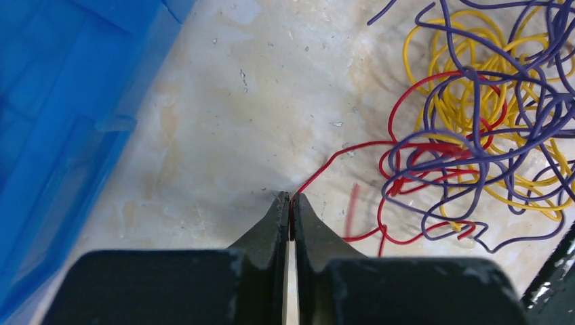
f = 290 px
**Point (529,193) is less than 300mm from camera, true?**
yep

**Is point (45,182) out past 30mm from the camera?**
yep

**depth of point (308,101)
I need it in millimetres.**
147mm

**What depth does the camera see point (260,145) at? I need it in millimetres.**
148mm

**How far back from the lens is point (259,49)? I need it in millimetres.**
138mm

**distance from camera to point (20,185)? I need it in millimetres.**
83mm

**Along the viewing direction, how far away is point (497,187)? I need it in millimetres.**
175mm

